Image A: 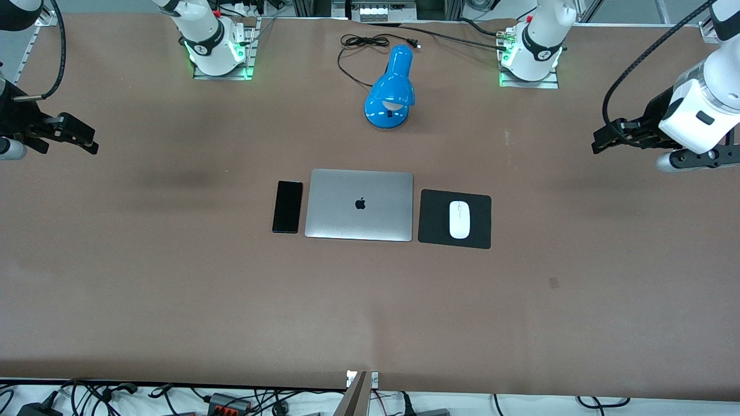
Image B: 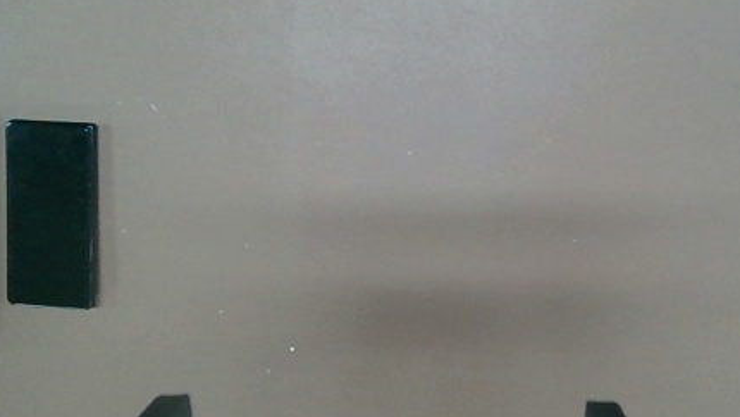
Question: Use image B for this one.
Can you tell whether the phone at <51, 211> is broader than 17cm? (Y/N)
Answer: N.

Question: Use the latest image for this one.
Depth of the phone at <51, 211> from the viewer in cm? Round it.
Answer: 55

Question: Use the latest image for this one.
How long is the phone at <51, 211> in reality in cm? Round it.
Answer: 16

